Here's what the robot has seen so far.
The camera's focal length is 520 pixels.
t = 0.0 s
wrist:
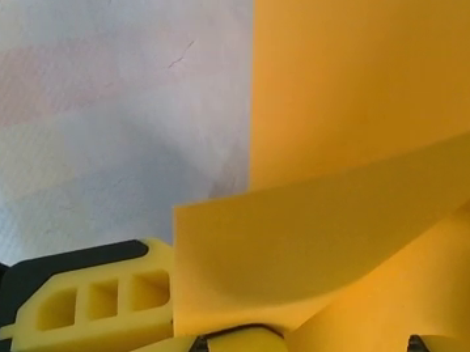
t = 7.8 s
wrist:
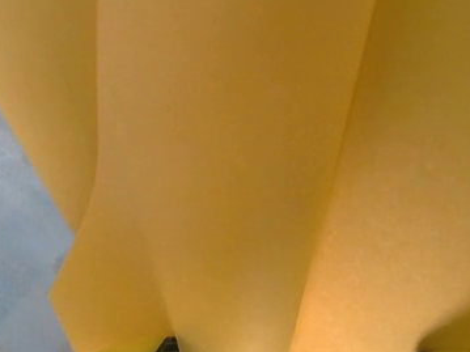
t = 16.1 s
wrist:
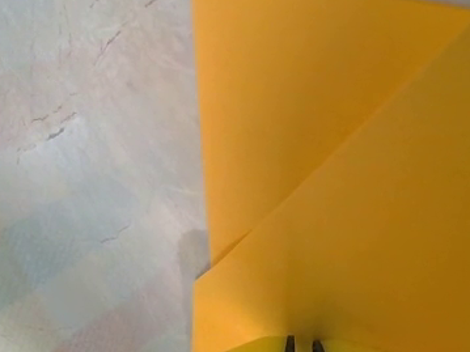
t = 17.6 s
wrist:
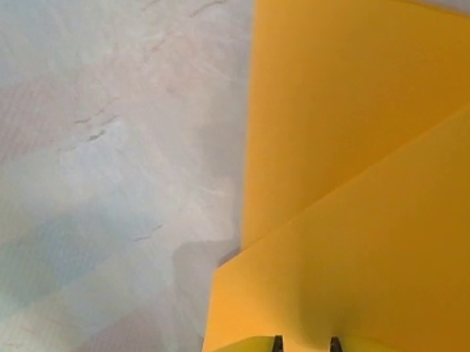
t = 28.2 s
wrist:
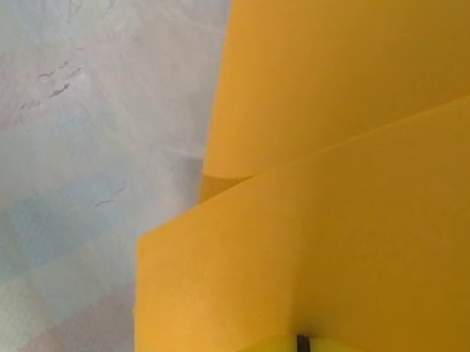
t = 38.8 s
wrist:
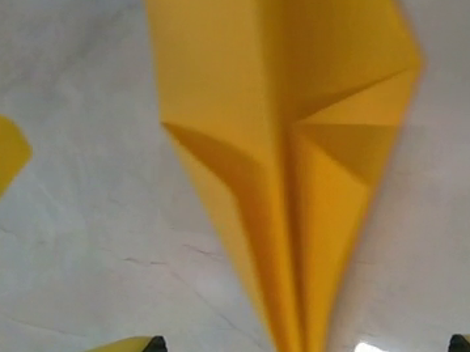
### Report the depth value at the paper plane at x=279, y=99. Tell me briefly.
It's about 18.1 centimetres away.

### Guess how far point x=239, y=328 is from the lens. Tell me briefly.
Around 21.7 centimetres.

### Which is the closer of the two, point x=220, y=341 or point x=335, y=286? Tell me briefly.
Point x=335, y=286 is in front.

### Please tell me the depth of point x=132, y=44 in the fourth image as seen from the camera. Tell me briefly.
I'd estimate 10.1 centimetres.

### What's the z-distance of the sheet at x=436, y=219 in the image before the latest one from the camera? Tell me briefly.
Roughly 6.1 centimetres.

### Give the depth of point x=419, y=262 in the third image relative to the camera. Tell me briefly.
6.7 centimetres.

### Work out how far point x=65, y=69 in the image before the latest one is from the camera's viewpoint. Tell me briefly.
Approximately 11.5 centimetres.

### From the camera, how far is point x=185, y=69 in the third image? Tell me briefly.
Depth: 8.3 centimetres.

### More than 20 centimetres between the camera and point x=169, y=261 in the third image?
no

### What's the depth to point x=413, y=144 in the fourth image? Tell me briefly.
Estimated at 6.5 centimetres.

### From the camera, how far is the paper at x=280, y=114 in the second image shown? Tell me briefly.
The camera is 6.0 centimetres from the paper at x=280, y=114 in the second image shown.

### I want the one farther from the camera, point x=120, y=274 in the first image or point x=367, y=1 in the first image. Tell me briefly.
point x=120, y=274 in the first image

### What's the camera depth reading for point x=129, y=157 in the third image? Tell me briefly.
The camera is 10.5 centimetres from point x=129, y=157 in the third image.

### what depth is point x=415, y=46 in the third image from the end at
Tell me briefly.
Its depth is about 6.0 centimetres.

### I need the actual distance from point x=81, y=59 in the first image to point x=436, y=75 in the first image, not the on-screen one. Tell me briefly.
Just about 14.1 centimetres.

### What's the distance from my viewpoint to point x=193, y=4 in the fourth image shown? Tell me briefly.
I'd estimate 8.5 centimetres.

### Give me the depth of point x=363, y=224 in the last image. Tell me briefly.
It's 17.7 centimetres away.

